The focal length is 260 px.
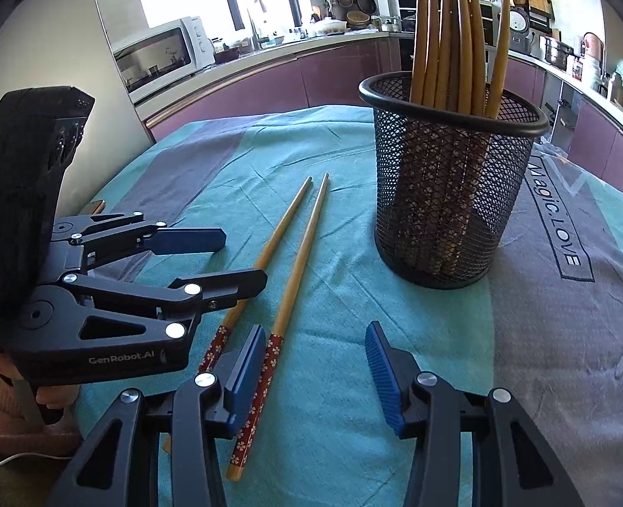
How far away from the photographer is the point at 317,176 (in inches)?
8.57

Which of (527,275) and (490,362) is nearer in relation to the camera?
(490,362)

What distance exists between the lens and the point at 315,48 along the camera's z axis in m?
0.965

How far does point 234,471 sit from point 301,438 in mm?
34

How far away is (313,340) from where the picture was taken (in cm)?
12.6

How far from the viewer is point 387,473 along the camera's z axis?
0.076 metres

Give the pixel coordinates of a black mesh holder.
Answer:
(448, 175)

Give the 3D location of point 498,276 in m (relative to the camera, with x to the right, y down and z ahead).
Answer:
(0.110, 0.012, 0.126)

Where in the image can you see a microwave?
(162,56)

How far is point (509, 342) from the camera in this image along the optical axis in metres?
0.099

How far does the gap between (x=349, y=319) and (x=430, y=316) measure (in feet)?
0.139

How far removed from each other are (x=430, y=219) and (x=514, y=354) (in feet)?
0.269

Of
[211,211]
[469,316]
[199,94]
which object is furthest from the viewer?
[199,94]

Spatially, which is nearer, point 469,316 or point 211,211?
point 469,316

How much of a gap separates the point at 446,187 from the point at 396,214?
0.111ft

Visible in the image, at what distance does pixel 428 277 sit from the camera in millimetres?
130

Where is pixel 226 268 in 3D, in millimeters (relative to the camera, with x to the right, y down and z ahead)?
(-56, 10, 166)

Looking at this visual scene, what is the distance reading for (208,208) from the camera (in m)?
0.218

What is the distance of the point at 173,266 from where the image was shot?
0.584ft
